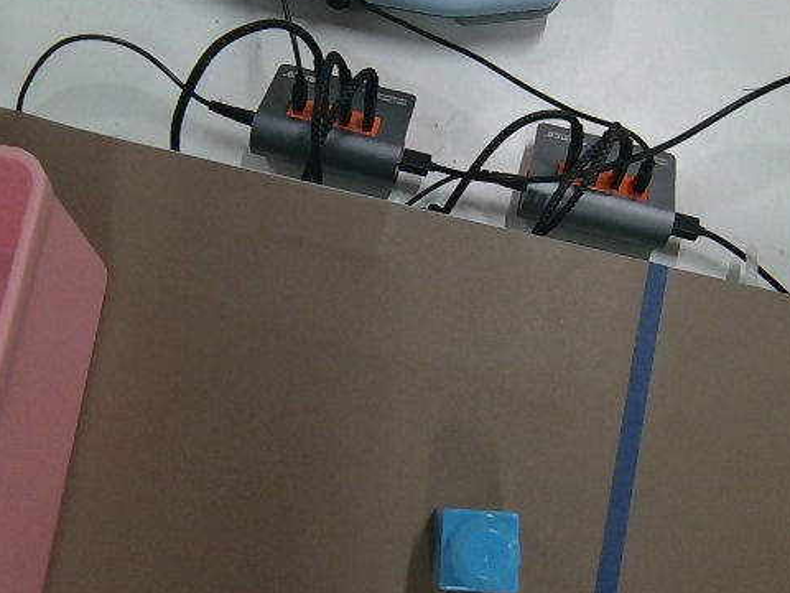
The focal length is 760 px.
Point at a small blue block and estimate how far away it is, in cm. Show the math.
Position in the image: (478, 542)
Opposite edges: (436, 551), (520, 551)
Span in pixels = 520 - 436 = 84 px
True span ~ 3.3 cm
Depth = focal length * true span / span in pixels = 760 * 3.3 / 84 = 29.9 cm
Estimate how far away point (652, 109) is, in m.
0.528
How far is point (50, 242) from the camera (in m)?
0.283
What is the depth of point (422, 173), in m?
0.478
